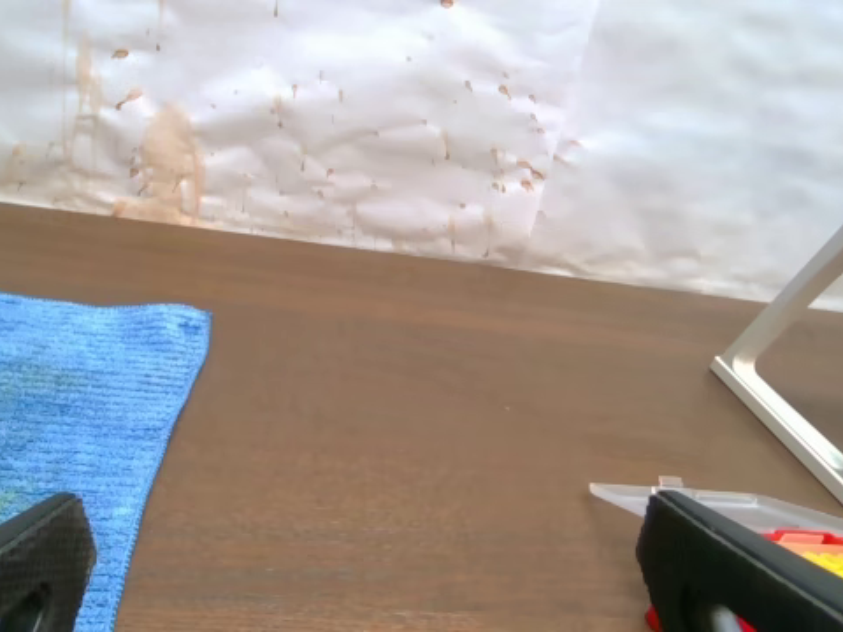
1. Is the cloth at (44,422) found on the right side of the jaws from the camera's view? Yes or no?
No
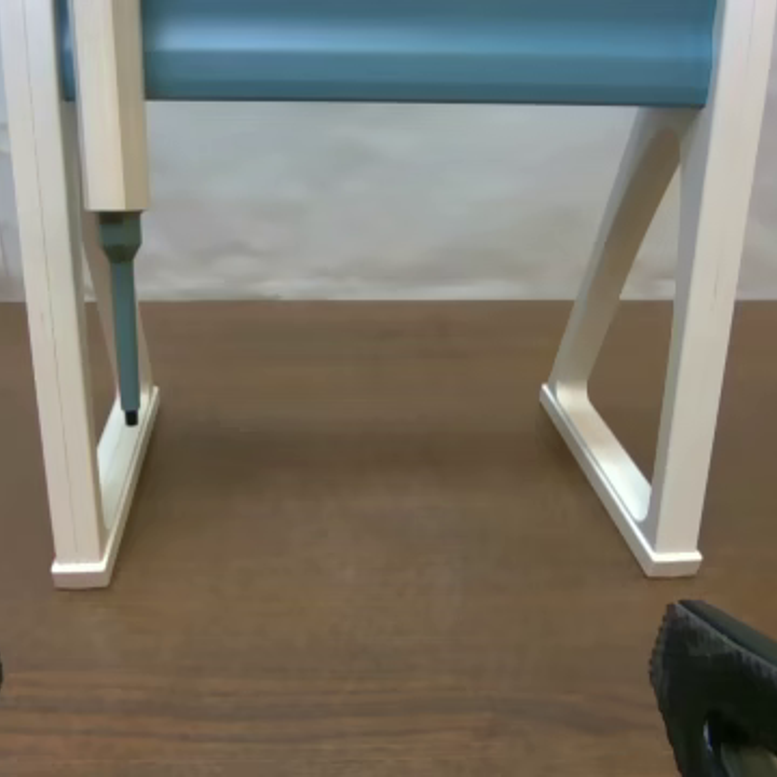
2. Is the white stand leg at (709,137) found on the right side of the jaws from the camera's view? Yes or no?
Yes
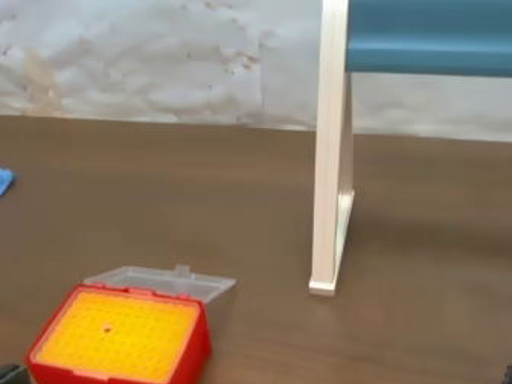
3. Is the white stand leg at (334,122) found on the right side of the jaws from the camera's view? Yes or no?
Yes
